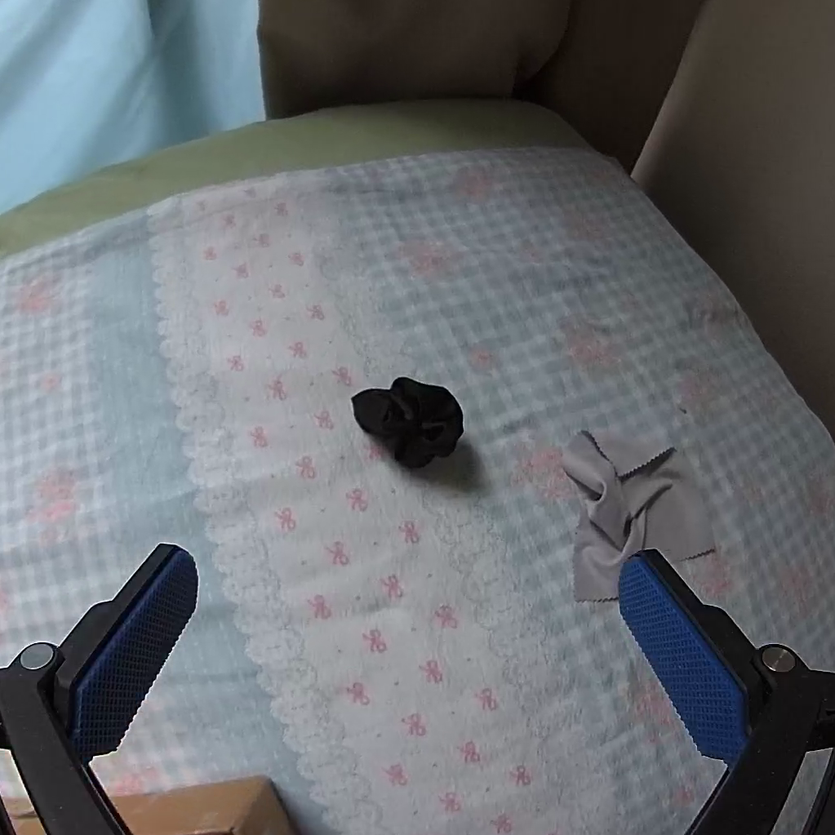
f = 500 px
Measured across, the black scrunchie seen at (416, 419) comes to 57 millimeters.
From the black scrunchie seen at (416, 419) to the cardboard box seen at (244, 809) it is 247 millimeters.
